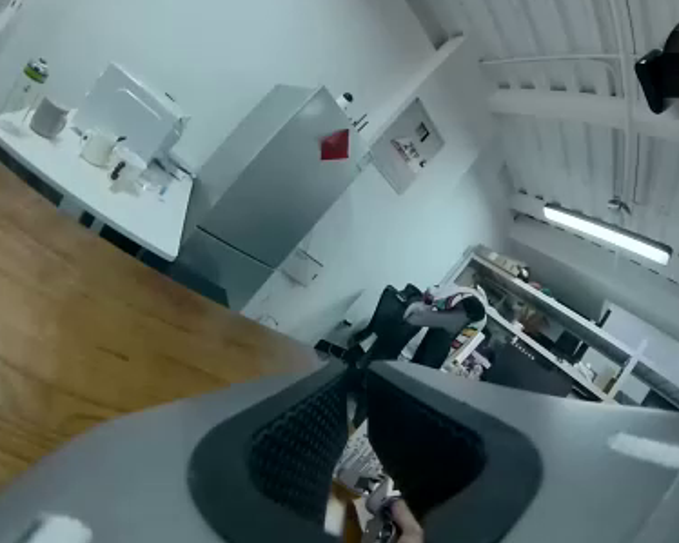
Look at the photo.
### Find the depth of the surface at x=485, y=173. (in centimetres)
Around 244.8 centimetres.

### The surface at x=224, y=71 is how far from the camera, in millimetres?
1311 millimetres.

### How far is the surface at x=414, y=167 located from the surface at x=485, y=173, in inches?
approx 39.9 inches

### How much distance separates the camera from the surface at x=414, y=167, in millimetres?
1999 millimetres from the camera.

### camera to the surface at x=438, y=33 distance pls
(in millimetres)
1693 millimetres.

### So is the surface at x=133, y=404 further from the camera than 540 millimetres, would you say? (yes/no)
no

